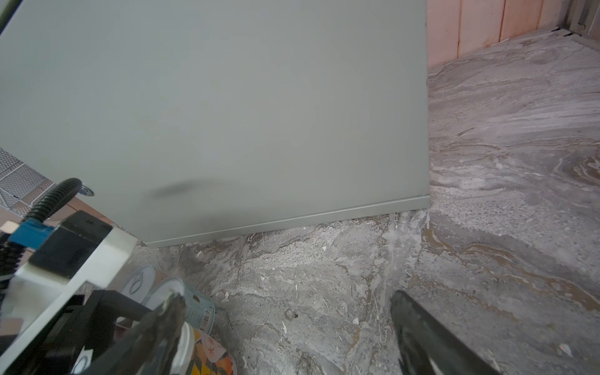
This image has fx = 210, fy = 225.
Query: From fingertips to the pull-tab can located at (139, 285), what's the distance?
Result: 308 mm
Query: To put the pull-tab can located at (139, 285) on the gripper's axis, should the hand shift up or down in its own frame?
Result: down
